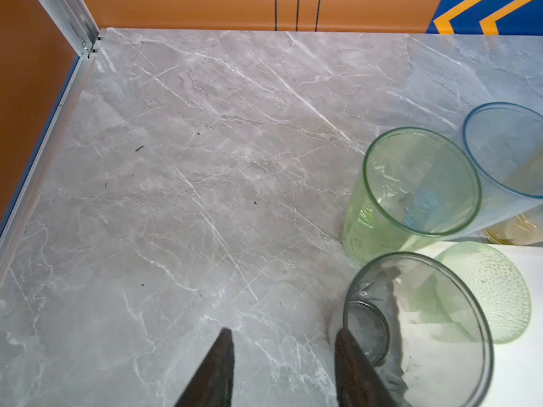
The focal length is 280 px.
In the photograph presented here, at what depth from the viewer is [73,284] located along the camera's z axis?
0.31 meters

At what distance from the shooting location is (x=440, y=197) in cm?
22.5

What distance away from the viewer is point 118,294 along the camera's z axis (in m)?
0.31

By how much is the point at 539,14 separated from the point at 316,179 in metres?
0.51

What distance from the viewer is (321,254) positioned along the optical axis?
12.41 inches

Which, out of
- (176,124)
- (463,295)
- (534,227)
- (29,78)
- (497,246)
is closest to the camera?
(463,295)

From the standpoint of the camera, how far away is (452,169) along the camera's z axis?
0.21 meters

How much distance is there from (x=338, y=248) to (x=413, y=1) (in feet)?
1.37

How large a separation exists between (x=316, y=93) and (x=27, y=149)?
42.9cm

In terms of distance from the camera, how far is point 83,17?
1.562 feet

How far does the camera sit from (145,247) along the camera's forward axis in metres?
0.33

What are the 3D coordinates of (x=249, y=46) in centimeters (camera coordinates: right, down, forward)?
(-3.6, -24.4, 44.9)

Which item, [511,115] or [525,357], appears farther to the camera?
[525,357]

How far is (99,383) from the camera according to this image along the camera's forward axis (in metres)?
0.28

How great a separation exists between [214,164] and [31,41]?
1.102ft

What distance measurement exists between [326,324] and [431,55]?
42.7 centimetres

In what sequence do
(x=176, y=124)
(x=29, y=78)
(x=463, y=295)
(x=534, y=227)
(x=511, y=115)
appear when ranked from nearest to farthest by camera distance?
1. (x=463, y=295)
2. (x=511, y=115)
3. (x=534, y=227)
4. (x=176, y=124)
5. (x=29, y=78)

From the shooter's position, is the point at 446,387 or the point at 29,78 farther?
the point at 29,78

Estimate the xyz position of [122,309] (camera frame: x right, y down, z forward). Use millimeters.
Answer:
(-153, 101, 301)

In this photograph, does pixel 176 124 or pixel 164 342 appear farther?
pixel 176 124

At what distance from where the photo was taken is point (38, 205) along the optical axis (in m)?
0.35

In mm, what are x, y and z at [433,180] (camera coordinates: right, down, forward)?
(137, -18, 227)

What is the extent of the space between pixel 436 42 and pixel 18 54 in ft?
2.10
